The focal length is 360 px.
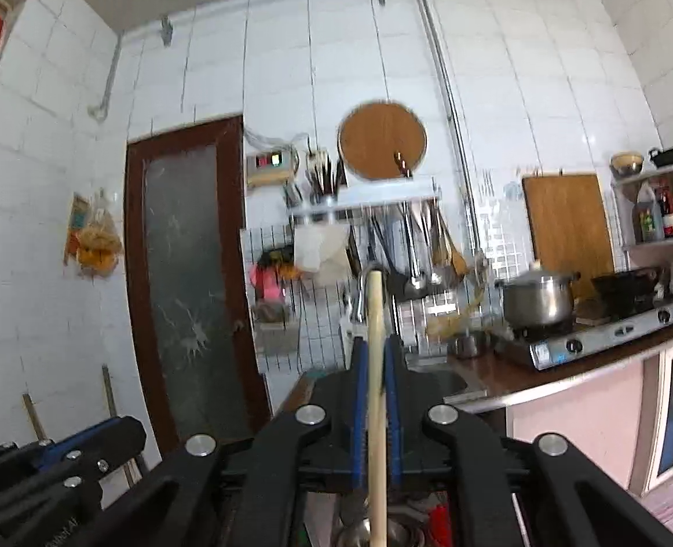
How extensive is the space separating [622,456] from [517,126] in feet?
4.83

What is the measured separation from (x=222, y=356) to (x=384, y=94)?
1360mm

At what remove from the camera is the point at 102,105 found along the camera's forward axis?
59.66 inches

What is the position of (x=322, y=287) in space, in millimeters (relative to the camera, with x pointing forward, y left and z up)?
(1418, 57, -54)

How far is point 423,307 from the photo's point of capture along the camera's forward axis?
1.35m

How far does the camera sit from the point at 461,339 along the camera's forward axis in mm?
1296

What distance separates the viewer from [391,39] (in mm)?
1441

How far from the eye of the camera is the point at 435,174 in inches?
55.29

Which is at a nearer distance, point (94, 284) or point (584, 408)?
point (584, 408)

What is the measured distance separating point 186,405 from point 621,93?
9.274 feet

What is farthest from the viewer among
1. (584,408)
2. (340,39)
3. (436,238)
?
(340,39)

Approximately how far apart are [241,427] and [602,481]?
164.4 centimetres

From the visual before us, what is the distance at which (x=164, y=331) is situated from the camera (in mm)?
1521

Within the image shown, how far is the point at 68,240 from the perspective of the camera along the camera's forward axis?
1.36m

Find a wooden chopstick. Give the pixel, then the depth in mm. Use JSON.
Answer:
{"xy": [377, 452], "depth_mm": 107}

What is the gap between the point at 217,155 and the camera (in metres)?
1.50

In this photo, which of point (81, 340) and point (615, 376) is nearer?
point (615, 376)

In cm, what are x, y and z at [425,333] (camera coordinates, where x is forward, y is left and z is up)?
(133.3, -33.9, -23.3)
